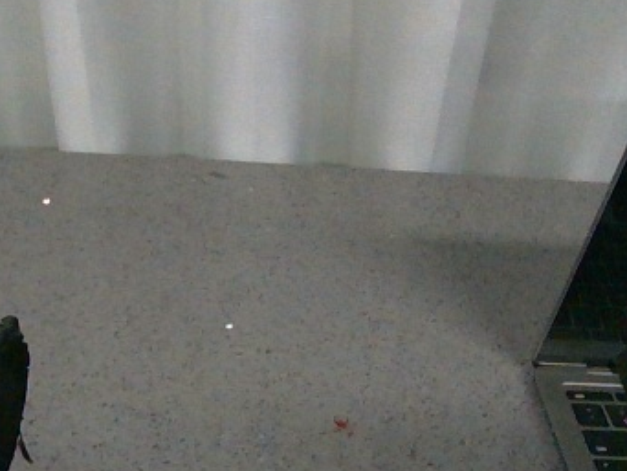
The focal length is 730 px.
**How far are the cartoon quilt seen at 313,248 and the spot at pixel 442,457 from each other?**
I can't answer that: there isn't a cartoon quilt in the photo.

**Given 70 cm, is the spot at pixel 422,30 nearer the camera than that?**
Yes

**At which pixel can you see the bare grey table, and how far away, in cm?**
224,349, 44.9 cm

